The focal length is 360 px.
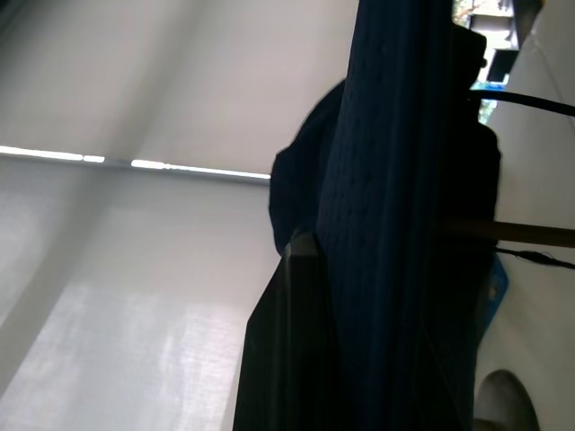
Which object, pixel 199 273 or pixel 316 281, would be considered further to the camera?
pixel 199 273

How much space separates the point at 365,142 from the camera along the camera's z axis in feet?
0.226

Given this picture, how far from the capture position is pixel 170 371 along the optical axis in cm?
68.0

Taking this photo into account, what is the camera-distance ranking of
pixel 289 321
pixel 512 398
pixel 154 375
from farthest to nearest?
pixel 154 375, pixel 512 398, pixel 289 321

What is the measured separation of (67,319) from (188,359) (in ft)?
0.944

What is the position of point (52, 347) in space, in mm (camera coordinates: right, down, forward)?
(-488, 271, 725)

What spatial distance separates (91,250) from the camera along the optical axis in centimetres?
80.8

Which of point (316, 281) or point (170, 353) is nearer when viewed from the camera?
point (316, 281)

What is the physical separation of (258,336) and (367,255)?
0.026 m

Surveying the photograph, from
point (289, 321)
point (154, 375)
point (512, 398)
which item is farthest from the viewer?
point (154, 375)

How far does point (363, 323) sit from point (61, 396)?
33.01 inches

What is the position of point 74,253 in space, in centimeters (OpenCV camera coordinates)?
(-49.2, 8.6, 80.9)

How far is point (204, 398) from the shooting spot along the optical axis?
2.141 ft

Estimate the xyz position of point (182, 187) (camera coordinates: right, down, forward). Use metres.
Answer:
(-0.250, -0.070, 0.845)

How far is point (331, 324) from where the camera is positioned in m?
0.064

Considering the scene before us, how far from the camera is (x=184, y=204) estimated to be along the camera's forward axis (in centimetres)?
82.5

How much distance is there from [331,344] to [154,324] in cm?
74.6

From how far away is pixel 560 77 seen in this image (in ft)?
1.425

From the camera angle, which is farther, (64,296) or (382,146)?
(64,296)

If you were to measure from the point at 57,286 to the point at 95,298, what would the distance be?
0.340ft

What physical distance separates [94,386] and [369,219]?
2.635 ft

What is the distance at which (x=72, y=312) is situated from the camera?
0.752 meters

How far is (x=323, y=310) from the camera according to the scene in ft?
0.215
